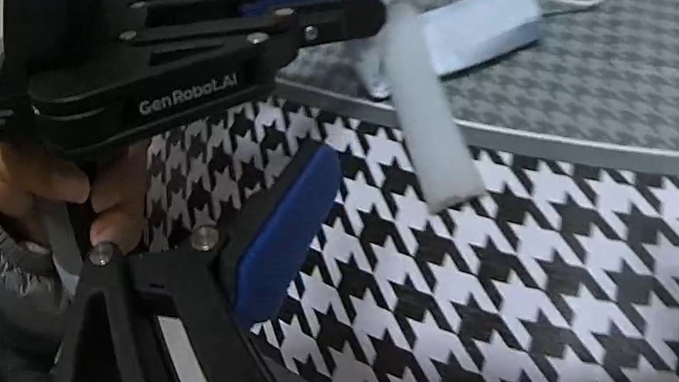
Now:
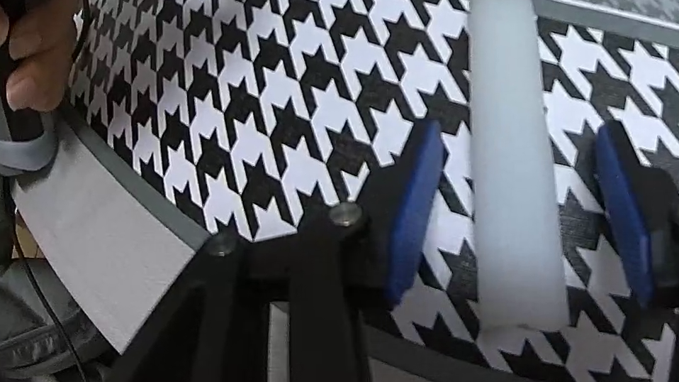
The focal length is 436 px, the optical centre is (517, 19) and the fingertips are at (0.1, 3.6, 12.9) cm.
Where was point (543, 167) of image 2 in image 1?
[586, 304]
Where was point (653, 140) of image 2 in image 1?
out of view
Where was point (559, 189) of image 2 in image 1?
[602, 321]
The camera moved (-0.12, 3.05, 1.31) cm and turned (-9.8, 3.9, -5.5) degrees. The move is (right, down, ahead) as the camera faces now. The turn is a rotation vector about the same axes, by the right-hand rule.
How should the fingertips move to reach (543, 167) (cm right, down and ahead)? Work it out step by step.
Match in image 1: (586, 304)
Lens distortion: too large to triangulate
Depth ≈ 11.4 cm
Right of the camera ≈ 0.7 cm
Down from the camera ≈ 4.1 cm
From the fingertips = (right, down, depth) - fingertips = (0.7, 4.1, 11.4) - (0.1, 3.6, 12.9) = (0.6, 0.5, -1.5) cm
Between the fingers? yes
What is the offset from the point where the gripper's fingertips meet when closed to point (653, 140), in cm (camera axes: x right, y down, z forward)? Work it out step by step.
Match in image 1: out of view, so can't triangulate
Depth ≈ 12.9 cm
Right of the camera ≈ 4.3 cm
Down from the camera ≈ 3.8 cm
From the fingertips = (right, down, depth) - fingertips = (4.3, 3.8, 12.9) - (0.1, 3.6, 12.9) = (4.2, 0.2, 0.0) cm
Between the fingers? maybe
